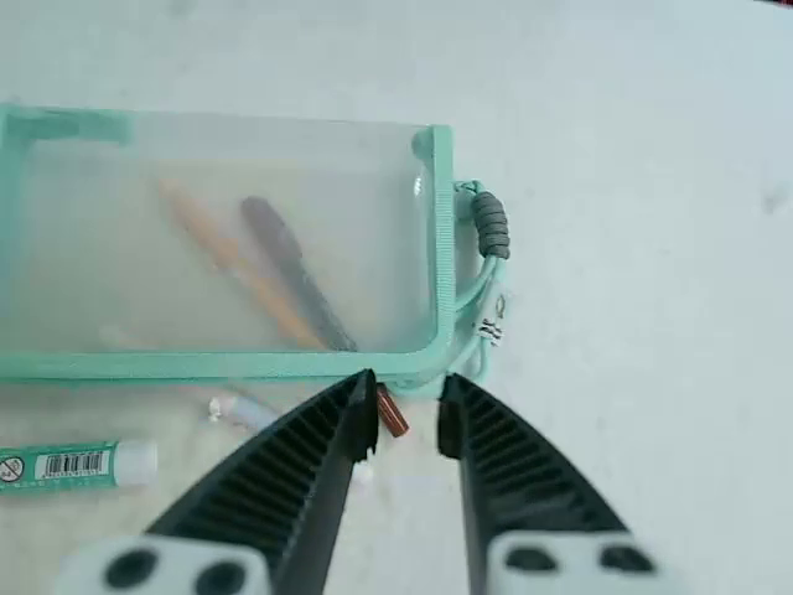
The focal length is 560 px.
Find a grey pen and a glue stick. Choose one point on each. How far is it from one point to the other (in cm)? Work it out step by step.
Grey pen: at (274, 236), depth ≈ 28.4 cm
Glue stick: at (114, 464), depth ≈ 22.8 cm
Offset in the image plane ≈ 11.2 cm
Depth offset = 28.4 − 22.8 = 5.6 cm
Total distance = √(offset in the image plane² + depth offset²) = √(11.2² + 5.6²) = 12.5 cm
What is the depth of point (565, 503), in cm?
8.8
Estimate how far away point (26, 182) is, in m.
0.275
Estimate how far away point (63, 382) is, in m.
0.229
